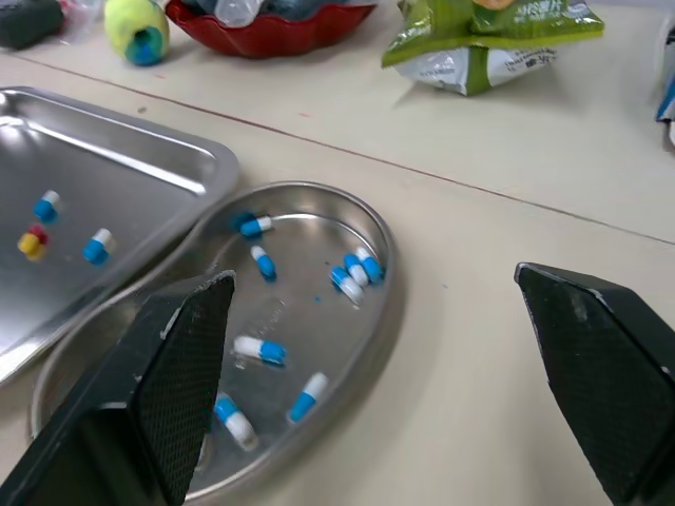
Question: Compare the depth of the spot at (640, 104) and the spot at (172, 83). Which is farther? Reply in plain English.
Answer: The spot at (172, 83) sits farther back.

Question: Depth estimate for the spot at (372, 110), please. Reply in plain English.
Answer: Estimated at 33.6 cm.

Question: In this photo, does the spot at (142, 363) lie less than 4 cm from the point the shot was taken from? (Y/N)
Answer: N.

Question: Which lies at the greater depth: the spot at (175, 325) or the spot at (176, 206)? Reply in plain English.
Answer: Farther: the spot at (176, 206)

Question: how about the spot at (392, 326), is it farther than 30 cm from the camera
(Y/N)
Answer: N.

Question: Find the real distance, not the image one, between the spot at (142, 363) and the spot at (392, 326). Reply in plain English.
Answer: I get 13.6 cm.

